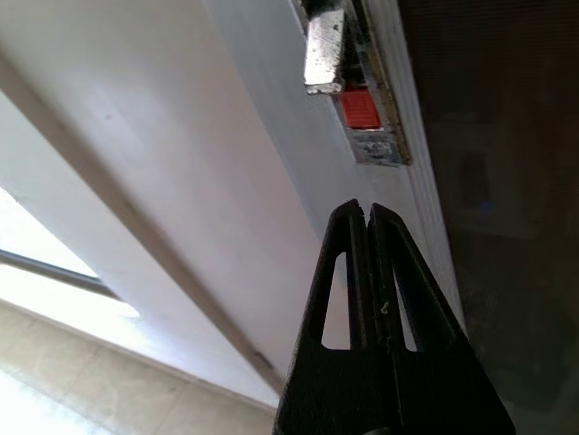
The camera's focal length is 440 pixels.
depth at the point at (109, 413): 194 cm
deeper object, the point at (235, 425) vs the point at (12, 260): the point at (12, 260)
depth to the point at (80, 427): 195 cm
camera-to-point at (79, 350) distance: 227 cm
3D dist the point at (79, 350) to the point at (235, 425): 103 cm
the point at (173, 111) depth: 63 cm
